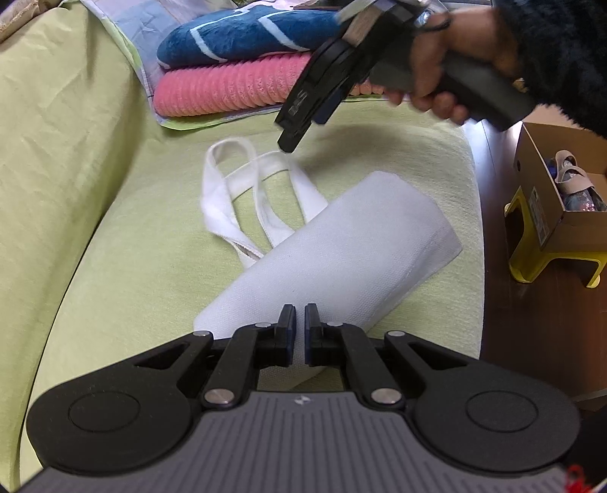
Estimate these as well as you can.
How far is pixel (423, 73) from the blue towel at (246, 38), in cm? Around 33.3 cm
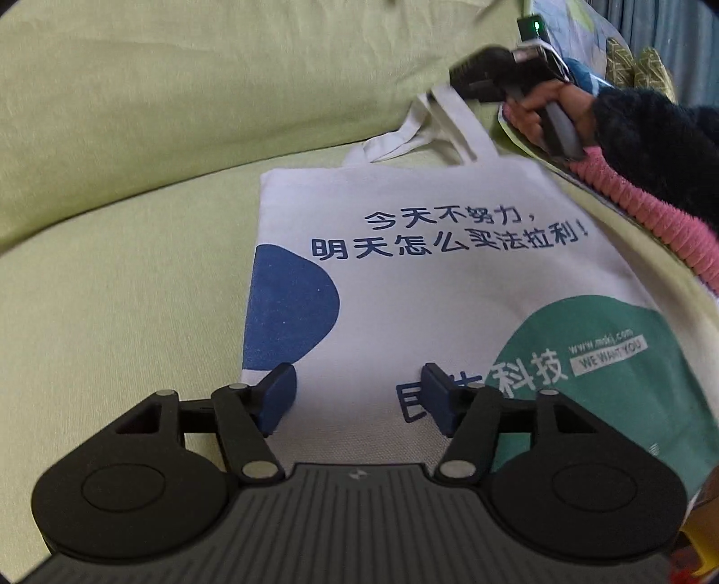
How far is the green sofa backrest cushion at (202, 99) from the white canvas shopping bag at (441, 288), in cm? Around 31.5 cm
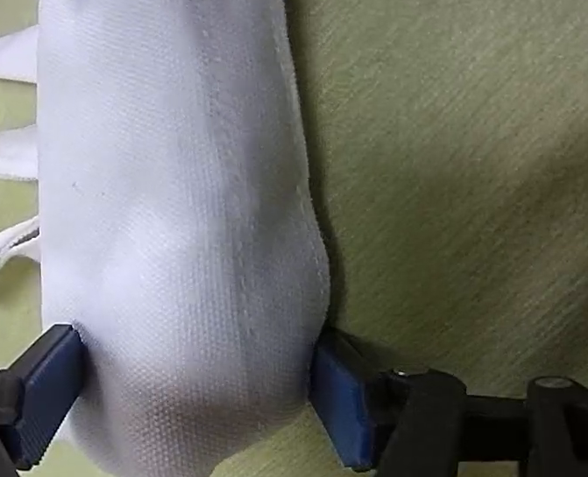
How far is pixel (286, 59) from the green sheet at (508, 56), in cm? Around 5.1 cm
